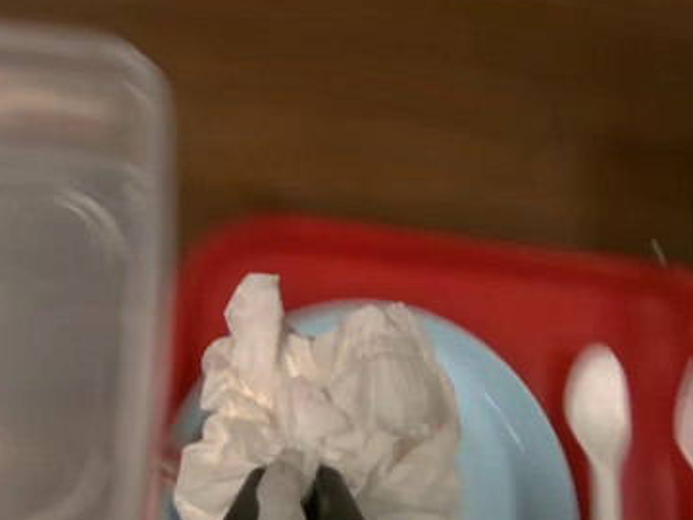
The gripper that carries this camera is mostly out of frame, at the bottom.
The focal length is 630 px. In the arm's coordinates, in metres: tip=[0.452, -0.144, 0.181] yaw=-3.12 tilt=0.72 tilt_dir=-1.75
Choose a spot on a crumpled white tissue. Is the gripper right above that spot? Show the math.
Crumpled white tissue: pixel (320, 403)
Going straight down, the gripper lands at: (224, 458)
Offset right in the picture: about 0.005 m
Offset up in the picture: about 0.015 m
Picture right, in the arm's axes = (cos(yaw), sin(yaw)) = (cos(-3.12), sin(-3.12)) = (-1.000, -0.022)
Picture up, in the arm's axes = (-sin(yaw), cos(yaw)) = (0.022, -1.000)
Move = offset right * picture right + offset up * picture up = 0.005 * (-1.000, -0.022) + 0.015 * (0.022, -1.000) = (-0.005, -0.015) m
Target = tip + move = (0.452, -0.144) + (-0.005, -0.015) = (0.447, -0.159) m
Length of the move = sqrt((-0.005)^2 + (-0.015)^2) = 0.016 m
Lined up (within 0.02 m)? 0.016 < 0.02, so yes
